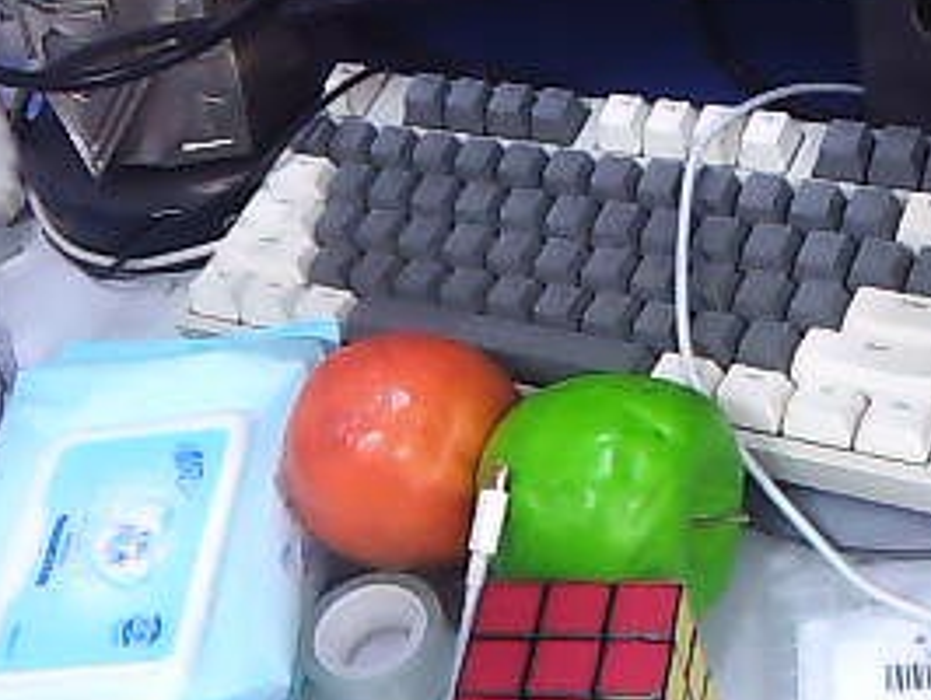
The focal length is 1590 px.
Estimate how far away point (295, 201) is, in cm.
60.8
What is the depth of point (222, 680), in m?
0.457
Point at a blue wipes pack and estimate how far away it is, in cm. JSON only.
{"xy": [124, 593], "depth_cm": 48.6}
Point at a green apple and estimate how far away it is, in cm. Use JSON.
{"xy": [614, 484], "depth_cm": 43.9}
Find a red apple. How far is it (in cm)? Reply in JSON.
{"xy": [404, 449], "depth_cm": 47.5}
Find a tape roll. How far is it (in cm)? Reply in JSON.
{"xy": [379, 631], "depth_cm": 49.9}
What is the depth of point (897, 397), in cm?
48.3
